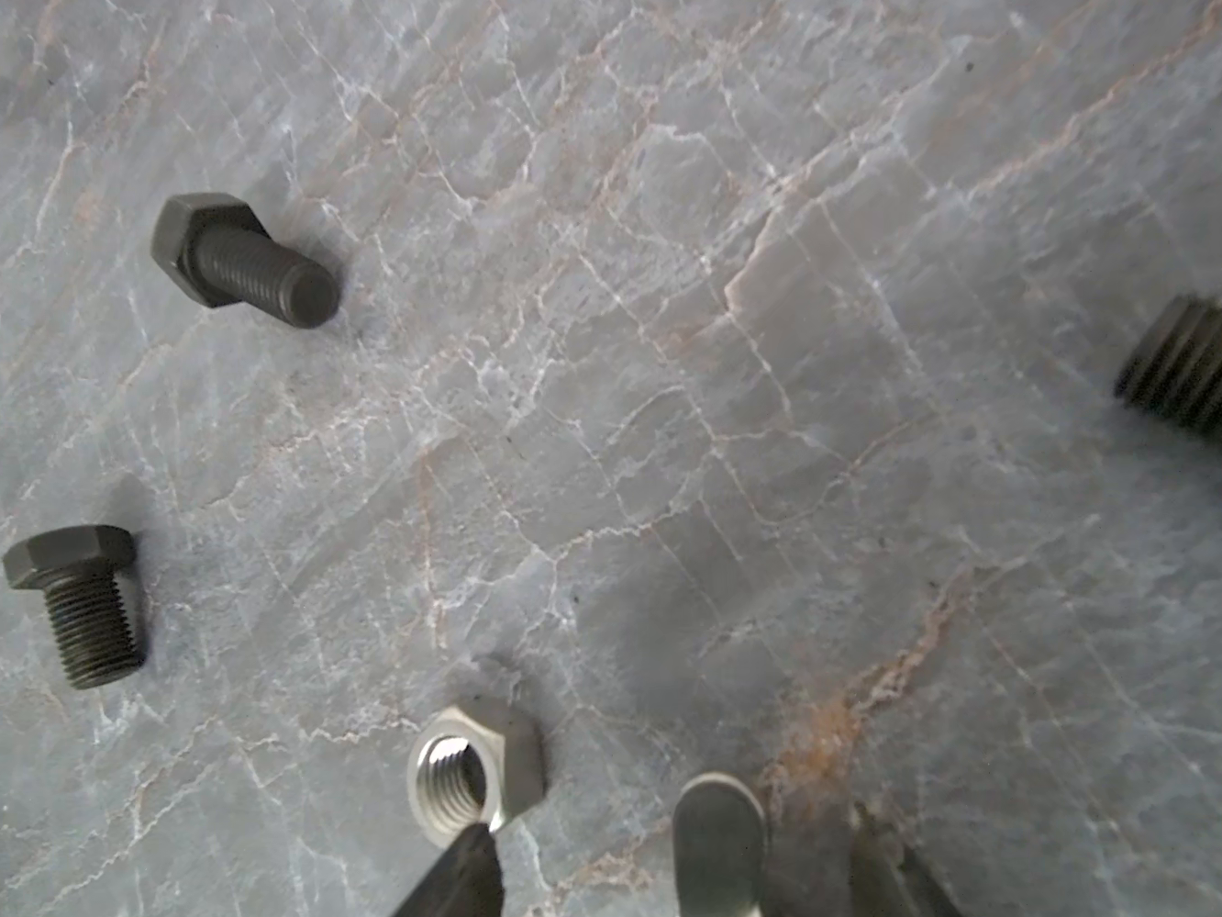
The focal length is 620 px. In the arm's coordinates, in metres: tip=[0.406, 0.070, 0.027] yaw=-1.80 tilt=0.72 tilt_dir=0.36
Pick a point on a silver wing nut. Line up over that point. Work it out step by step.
Silver wing nut: pixel (720, 883)
Where the gripper would land: (692, 834)
Offset right in the image: about 0.005 m
Offset up in the image: about -0.006 m
Image right, in the arm's axes = (cos(yaw), sin(yaw)) = (cos(-1.80), sin(-1.80)) = (-0.227, -0.974)
Image up, in the arm's axes = (-sin(yaw), cos(yaw)) = (0.974, -0.227)
Move = offset right * image right + offset up * image up = 0.005 * (-0.227, -0.974) + (-0.006) * (0.974, -0.227) = (-0.007, -0.004) m
Goal = tip + move = (0.406, 0.070) + (-0.007, -0.004) = (0.399, 0.066) m
Distance to move = sqrt((-0.007)^2 + (-0.004)^2) = 0.008 m
Lined up before the move (within 0.02 m)? 0.008 < 0.02, so yes
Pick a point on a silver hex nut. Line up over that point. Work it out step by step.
Silver hex nut: pixel (477, 768)
Where the gripper would land: (692, 834)
Offset right in the image: about -0.047 m
Offset up in the image: about 0.004 m
Image right, in the arm's axes = (cos(yaw), sin(yaw)) = (cos(-1.80), sin(-1.80)) = (-0.227, -0.974)
Image up, in the arm's axes = (-sin(yaw), cos(yaw)) = (0.974, -0.227)
Move = offset right * image right + offset up * image up = -0.047 * (-0.227, -0.974) + 0.004 * (0.974, -0.227) = (0.015, 0.045) m
Goal = tip + move = (0.406, 0.070) + (0.015, 0.045) = (0.421, 0.115) m
Distance to move = sqrt(0.015^2 + 0.045^2) = 0.047 m
Lined up before the move (within 0.02 m)? 0.047 >= 0.02, so no
